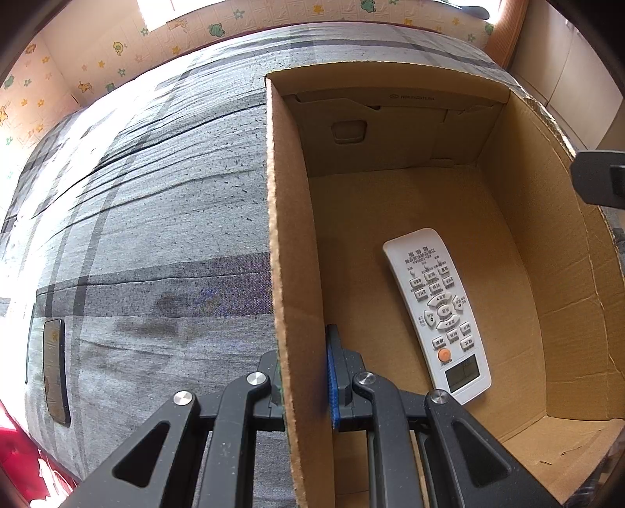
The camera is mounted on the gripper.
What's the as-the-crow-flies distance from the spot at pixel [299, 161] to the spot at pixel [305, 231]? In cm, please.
roughly 4.7 cm
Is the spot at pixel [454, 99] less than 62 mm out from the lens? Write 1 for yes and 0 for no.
0
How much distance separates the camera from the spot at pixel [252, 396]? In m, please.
Roughly 0.073 m from the viewpoint.
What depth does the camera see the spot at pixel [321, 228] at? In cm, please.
Around 19.9 cm.
